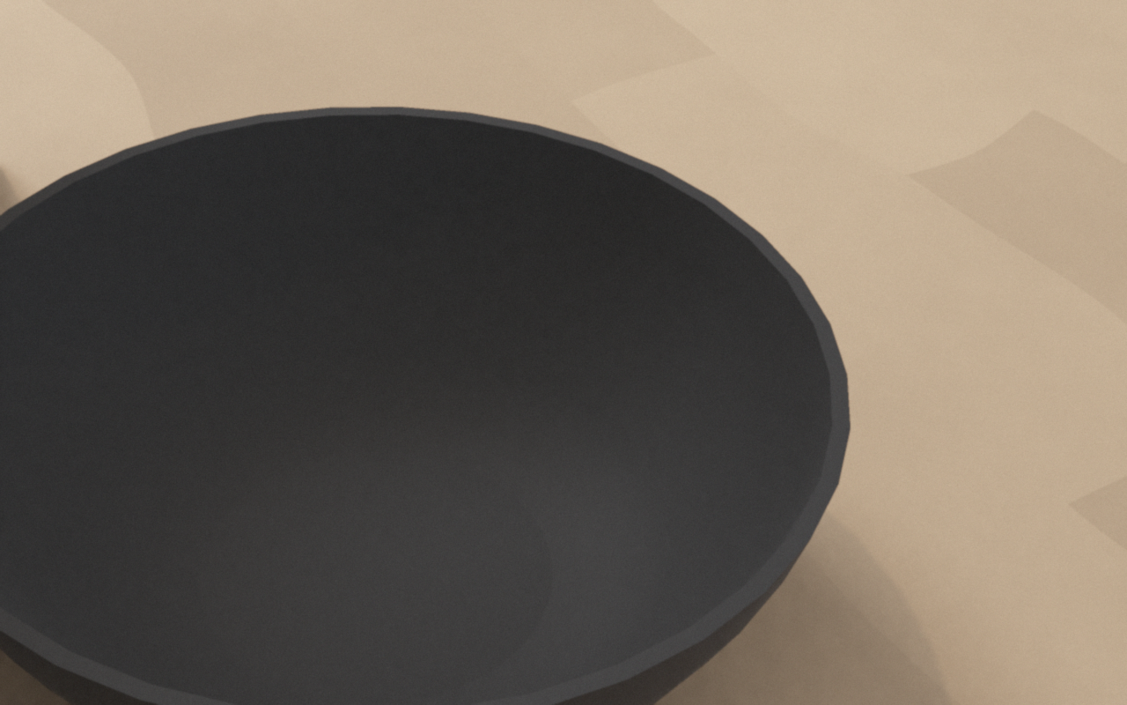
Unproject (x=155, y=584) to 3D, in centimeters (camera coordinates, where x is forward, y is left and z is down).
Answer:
(34.7, 7.3, 4.1)

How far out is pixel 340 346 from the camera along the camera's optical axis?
0.389 meters

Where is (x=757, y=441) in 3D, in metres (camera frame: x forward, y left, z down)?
(0.346, -0.035, 0.016)

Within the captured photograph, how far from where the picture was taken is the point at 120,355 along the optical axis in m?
0.369

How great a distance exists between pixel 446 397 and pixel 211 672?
0.080m

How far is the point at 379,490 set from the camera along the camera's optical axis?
0.371 metres

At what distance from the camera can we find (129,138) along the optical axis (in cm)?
46.8

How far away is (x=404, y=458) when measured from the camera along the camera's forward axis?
379mm

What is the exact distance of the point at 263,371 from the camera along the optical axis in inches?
15.11

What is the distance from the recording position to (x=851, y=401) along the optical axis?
405 mm

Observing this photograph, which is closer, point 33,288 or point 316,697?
point 316,697

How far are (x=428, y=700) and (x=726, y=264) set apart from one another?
0.097m

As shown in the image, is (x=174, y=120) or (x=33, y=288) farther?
(x=174, y=120)

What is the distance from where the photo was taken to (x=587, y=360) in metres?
0.381

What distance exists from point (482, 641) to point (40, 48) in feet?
0.771

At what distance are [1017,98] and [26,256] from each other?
266 mm

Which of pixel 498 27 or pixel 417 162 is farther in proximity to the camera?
pixel 498 27

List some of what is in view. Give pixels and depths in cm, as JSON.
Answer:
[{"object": "bowl", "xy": [397, 418], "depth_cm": 38.6}]
